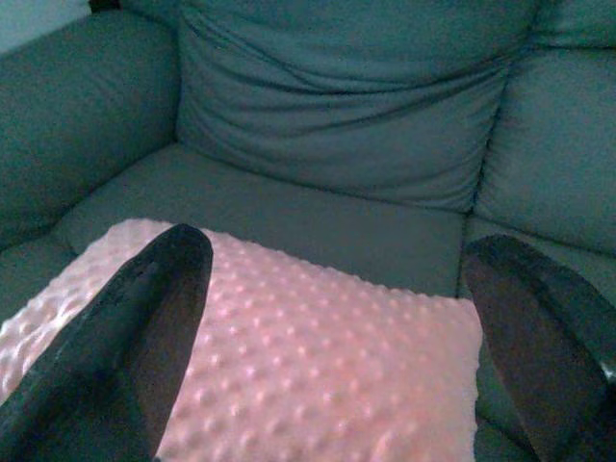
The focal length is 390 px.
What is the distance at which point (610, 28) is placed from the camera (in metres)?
0.451

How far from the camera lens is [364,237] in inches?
20.31

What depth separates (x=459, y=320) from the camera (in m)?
0.332

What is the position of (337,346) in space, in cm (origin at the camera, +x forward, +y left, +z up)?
(28.2, -2.1, -8.9)

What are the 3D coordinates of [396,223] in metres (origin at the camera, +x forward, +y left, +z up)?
(0.540, -0.122, 0.004)

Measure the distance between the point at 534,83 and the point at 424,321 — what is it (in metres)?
0.376

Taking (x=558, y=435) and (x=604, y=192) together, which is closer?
(x=558, y=435)

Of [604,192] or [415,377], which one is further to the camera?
[604,192]

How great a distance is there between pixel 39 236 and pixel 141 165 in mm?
181

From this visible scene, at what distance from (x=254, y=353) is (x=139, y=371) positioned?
0.729 ft

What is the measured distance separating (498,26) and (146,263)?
53.7 cm

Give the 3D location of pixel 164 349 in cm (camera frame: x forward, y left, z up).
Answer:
(7.0, 2.7, -2.3)

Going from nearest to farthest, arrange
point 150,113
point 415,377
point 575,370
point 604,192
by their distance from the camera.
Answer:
point 575,370
point 415,377
point 604,192
point 150,113

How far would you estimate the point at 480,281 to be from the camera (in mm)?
94

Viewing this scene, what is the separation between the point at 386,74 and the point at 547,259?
474 millimetres

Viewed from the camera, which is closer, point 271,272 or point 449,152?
point 271,272

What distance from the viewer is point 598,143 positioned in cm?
46.5

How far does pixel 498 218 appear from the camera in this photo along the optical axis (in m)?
0.544

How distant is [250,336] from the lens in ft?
0.931

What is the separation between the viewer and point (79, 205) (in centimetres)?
54.9

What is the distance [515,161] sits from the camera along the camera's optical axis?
0.518 metres

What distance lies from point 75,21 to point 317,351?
672 mm

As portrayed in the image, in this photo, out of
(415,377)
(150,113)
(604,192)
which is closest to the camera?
(415,377)
